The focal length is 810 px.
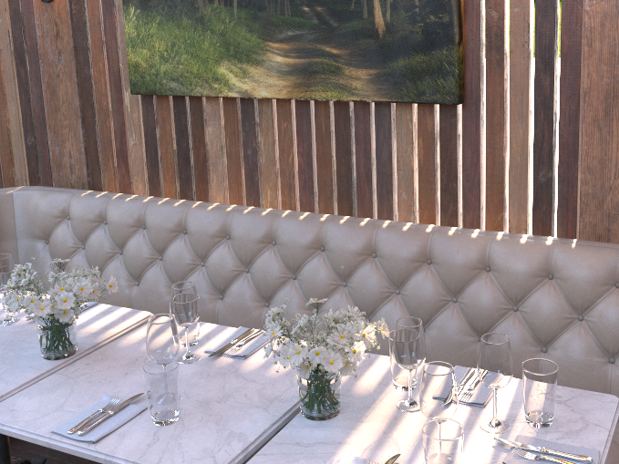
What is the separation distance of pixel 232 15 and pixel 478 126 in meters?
1.18

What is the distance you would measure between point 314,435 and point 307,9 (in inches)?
72.6

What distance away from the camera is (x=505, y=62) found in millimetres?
3018

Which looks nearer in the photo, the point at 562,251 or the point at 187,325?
the point at 187,325

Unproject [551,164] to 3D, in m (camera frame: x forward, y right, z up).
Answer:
(3.02, 0.92, 0.26)

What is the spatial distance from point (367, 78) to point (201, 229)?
1031 mm

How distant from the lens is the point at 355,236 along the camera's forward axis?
130 inches

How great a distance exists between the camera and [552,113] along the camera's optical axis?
9.73 feet

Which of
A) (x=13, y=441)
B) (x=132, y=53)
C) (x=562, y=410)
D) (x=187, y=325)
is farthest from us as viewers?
(x=132, y=53)

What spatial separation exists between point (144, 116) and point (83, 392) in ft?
6.04

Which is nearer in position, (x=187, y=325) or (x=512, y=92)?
(x=187, y=325)

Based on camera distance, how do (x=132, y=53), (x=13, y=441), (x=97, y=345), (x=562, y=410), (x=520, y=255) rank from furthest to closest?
(x=132, y=53), (x=13, y=441), (x=520, y=255), (x=97, y=345), (x=562, y=410)

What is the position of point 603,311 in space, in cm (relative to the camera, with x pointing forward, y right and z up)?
(281, 104, -28)

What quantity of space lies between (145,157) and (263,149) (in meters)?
0.71

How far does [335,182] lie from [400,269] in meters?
0.57

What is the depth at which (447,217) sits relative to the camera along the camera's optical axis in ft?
10.8

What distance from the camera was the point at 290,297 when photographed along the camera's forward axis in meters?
3.43

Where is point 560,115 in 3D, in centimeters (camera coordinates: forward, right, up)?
(295, 94, 44)

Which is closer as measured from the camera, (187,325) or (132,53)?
(187,325)

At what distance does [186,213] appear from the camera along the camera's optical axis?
12.3ft

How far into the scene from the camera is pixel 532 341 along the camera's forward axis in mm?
2950

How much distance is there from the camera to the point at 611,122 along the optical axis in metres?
2.86

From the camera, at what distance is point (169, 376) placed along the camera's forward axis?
2.17 m
